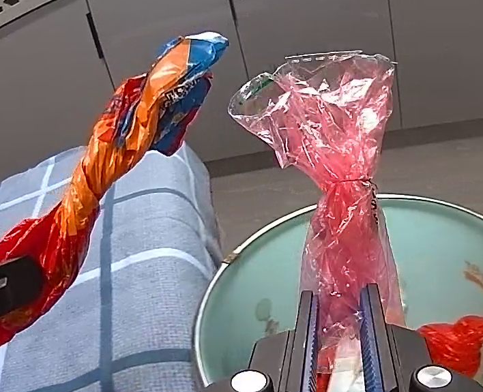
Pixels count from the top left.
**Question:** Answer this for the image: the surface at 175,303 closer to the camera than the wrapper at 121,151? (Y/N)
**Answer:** N.

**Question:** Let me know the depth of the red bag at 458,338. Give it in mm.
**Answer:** 256 millimeters.

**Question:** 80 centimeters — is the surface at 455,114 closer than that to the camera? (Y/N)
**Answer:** N.

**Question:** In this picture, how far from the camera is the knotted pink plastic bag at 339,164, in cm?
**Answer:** 14.2 centimeters.

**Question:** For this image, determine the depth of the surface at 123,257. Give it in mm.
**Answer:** 331 millimeters.

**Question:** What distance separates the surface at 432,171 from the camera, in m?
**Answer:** 1.127 meters.

